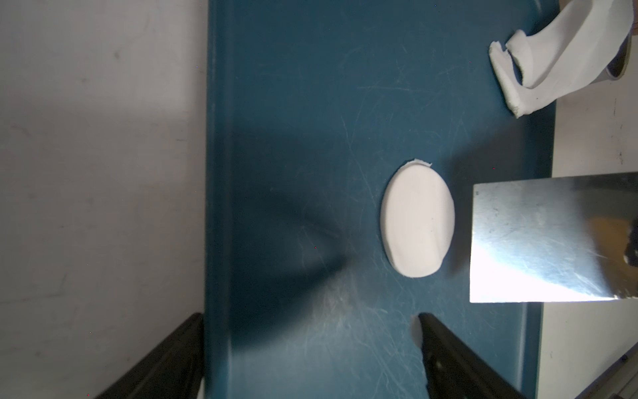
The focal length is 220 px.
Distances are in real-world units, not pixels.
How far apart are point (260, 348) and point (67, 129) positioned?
110 mm

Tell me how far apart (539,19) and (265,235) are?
0.280m

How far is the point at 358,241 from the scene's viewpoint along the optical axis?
0.123m

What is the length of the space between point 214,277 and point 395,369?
0.402 ft

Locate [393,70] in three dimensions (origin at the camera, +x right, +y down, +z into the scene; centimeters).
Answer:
(4.5, -6.6, 12.7)

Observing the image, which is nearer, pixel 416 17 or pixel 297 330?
pixel 297 330

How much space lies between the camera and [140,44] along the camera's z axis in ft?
0.281

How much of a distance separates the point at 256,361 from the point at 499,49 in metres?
0.246

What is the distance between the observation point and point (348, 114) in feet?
0.383

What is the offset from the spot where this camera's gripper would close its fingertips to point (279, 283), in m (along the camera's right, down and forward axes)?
(-0.017, -0.011, 0.011)

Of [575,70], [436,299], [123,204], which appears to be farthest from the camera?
[575,70]

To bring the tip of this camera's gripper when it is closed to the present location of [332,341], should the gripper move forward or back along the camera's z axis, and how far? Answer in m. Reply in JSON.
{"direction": "forward", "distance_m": 0.023}

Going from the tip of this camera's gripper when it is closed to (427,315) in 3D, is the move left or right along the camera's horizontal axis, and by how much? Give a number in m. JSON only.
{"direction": "right", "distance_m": 0.047}

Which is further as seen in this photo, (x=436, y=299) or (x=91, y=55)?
(x=436, y=299)

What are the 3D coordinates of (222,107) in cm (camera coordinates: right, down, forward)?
(-3.7, -3.3, 9.0)

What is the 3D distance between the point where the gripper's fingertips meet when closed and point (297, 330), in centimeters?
2.1

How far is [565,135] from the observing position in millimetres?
232

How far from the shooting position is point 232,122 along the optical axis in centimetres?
9.4

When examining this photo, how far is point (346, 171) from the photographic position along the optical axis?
11.8 cm

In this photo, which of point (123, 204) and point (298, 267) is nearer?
point (123, 204)

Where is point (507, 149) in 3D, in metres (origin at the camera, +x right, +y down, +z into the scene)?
(0.153, -0.034, 0.177)

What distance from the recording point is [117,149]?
8.4 cm

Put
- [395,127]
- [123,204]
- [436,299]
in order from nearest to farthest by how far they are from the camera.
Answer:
[123,204], [395,127], [436,299]

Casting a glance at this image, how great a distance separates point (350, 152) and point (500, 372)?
222 millimetres

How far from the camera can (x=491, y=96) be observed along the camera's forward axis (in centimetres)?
16.6

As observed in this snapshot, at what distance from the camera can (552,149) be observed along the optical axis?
194 millimetres

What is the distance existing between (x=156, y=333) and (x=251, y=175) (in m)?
0.072
